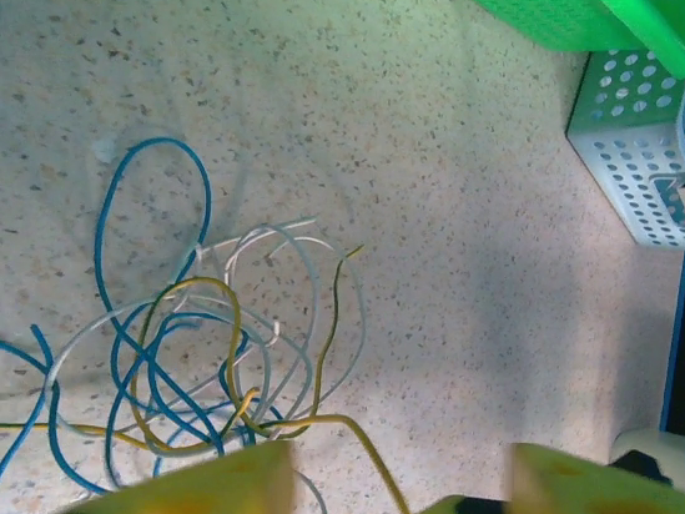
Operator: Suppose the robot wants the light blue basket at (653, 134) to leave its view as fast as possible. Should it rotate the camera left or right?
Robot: Left.
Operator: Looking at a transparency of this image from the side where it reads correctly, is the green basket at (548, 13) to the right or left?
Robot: Right.
